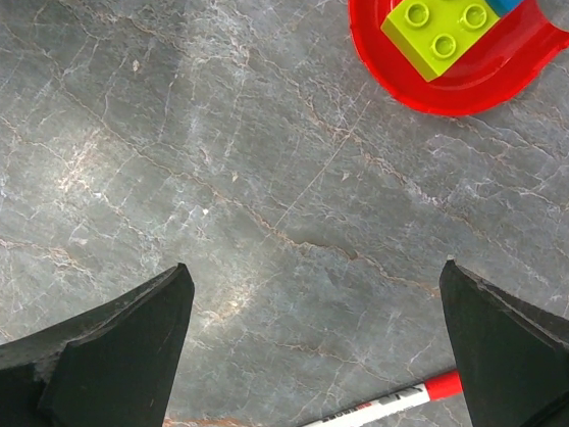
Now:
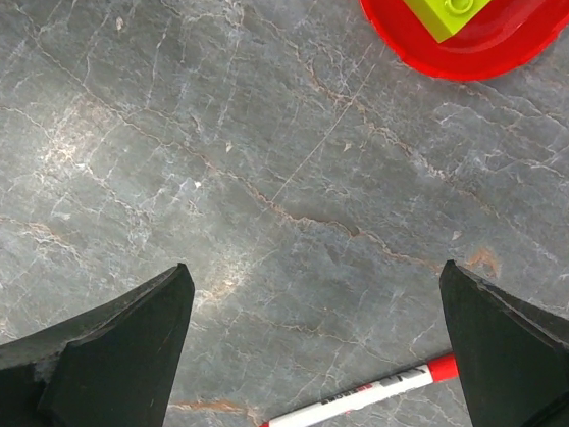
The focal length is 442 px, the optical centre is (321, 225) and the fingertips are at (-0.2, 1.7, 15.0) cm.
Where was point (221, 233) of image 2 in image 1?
[227, 257]
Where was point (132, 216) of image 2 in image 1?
[144, 241]
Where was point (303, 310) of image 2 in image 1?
[304, 330]
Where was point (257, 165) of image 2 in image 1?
[261, 194]
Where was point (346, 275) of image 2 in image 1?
[345, 297]
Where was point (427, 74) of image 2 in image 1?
[418, 109]
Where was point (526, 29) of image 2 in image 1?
[509, 68]
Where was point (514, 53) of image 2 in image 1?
[499, 90]
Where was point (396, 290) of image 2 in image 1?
[393, 311]
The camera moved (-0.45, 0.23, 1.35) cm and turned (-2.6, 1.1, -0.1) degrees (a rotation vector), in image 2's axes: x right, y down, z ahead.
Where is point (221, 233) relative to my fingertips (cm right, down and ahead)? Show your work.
Same point in image 1: (227, 257)
Lens distortion: small
Corrected for the turn = (227, 257) rotated by (2.6, -1.1, 0.1) degrees = (218, 237)
Shift in y = 237 - 233 = 4 px, too small to triangulate
Depth ≈ 22.3 cm
Right of the camera = (x - centre x) * depth / focal length = (221 - 321) * 22.3 / 442 = -5.0 cm
Down from the camera = (y - centre y) * depth / focal length = (233 - 225) * 22.3 / 442 = 0.4 cm
From the fingertips = (right, down, depth) - fingertips = (-5.0, 0.4, 22.3) - (-0.2, 1.7, 15.0) = (-4.8, -1.3, 7.3) cm
Between the fingers? no
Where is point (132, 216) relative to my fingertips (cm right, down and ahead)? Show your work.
Same point in image 1: (144, 241)
Lens distortion: small
Corrected for the turn = (144, 241) rotated by (2.6, -1.1, 0.1) degrees = (134, 221)
Shift in y = 221 - 216 = 5 px, too small to triangulate
Depth ≈ 21.9 cm
Right of the camera = (x - centre x) * depth / focal length = (132 - 321) * 21.9 / 442 = -9.4 cm
Down from the camera = (y - centre y) * depth / focal length = (216 - 225) * 21.9 / 442 = -0.4 cm
From the fingertips = (right, down, depth) - fingertips = (-9.4, -0.4, 21.9) - (-0.2, 1.7, 15.0) = (-9.2, -2.1, 6.9) cm
Between the fingers? no
